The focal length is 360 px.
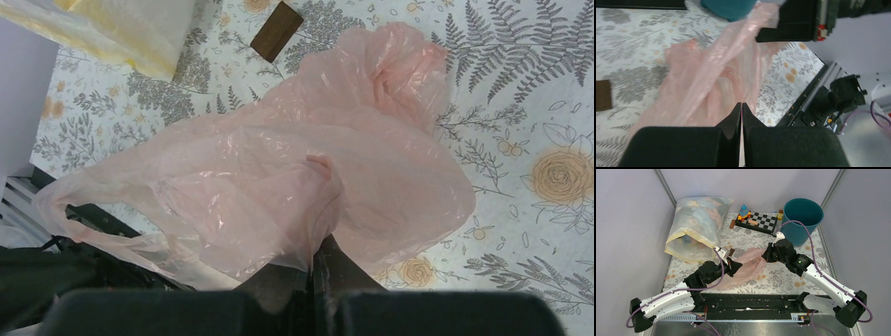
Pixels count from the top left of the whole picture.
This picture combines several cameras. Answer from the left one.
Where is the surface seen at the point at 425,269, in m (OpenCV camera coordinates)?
(0.116, 0.092, 0.313)

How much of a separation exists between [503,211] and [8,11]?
25.59 inches

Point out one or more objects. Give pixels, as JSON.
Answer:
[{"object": "trash bag", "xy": [291, 164]}]

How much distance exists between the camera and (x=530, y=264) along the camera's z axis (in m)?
0.275

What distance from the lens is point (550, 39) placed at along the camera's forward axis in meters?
0.284

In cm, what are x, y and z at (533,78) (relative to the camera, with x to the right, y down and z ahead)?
(19.6, -7.4, 28.7)

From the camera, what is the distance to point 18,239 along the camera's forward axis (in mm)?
635

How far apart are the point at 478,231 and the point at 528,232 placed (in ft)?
0.122

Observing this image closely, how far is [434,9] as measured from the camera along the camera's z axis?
0.331m

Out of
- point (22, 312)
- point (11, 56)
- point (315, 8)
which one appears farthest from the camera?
point (11, 56)

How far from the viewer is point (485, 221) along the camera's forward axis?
0.294m

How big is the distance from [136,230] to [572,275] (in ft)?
1.620

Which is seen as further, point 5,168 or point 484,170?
point 5,168

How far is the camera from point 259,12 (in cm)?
42.7

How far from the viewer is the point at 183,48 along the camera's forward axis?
1.470 feet

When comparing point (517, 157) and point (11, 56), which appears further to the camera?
point (11, 56)

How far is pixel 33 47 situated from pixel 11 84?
0.071 meters

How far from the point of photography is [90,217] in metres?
0.537
